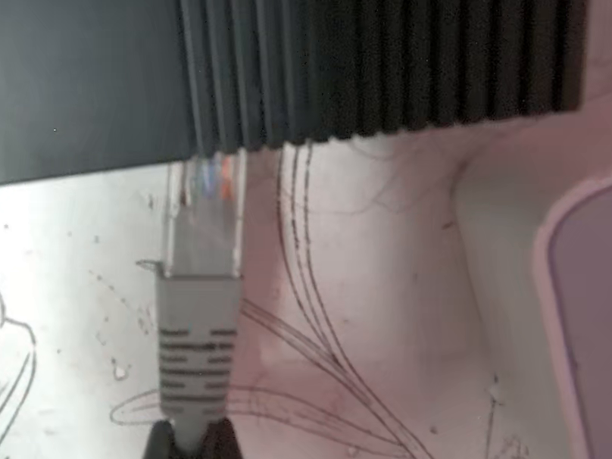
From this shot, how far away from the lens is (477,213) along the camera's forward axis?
0.339 ft

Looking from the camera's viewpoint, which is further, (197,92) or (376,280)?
(376,280)

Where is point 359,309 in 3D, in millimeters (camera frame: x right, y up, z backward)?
(9, -14, -111)

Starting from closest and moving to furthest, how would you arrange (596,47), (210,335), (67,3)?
(67,3), (210,335), (596,47)

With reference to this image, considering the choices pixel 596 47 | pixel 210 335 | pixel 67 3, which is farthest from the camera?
pixel 596 47

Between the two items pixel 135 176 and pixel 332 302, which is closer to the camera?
pixel 135 176

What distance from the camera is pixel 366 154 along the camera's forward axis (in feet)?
0.33

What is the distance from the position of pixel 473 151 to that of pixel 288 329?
1.89 inches

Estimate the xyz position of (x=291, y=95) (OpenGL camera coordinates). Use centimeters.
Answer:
(-0.2, 1.5, -6.0)

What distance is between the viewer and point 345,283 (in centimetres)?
10.9

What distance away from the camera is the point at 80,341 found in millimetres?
98

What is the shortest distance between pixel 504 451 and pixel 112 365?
8.9cm

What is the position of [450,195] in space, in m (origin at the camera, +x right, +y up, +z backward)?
(0.026, 0.007, -0.107)

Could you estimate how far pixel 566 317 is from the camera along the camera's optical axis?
9.4cm

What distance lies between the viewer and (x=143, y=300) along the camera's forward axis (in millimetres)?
98

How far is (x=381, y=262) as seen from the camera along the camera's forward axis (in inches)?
4.28

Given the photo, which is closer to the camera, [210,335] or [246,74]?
[246,74]

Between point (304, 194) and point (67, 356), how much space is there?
0.06m

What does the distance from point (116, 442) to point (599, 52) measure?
0.386 feet

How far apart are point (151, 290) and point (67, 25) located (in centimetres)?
5.6

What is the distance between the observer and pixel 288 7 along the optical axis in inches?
2.23

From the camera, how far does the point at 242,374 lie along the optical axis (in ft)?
0.36
